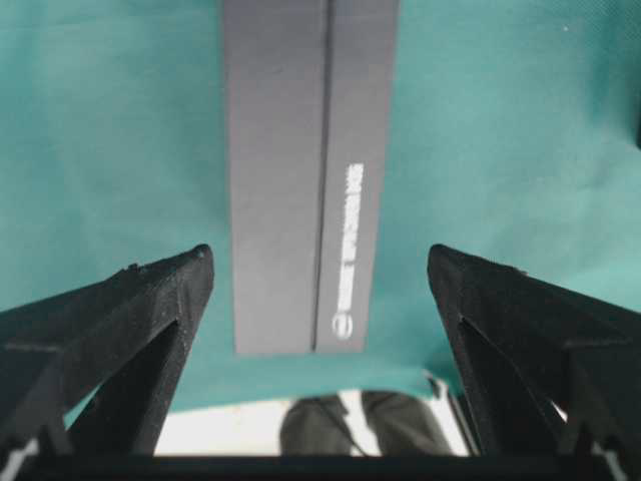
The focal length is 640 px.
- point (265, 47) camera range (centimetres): 19.0
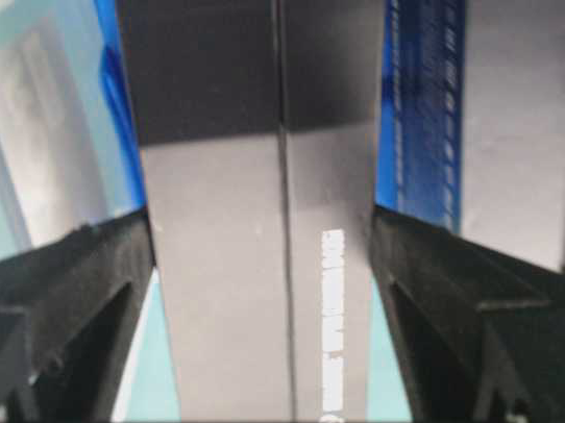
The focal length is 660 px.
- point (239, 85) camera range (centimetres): 12.8
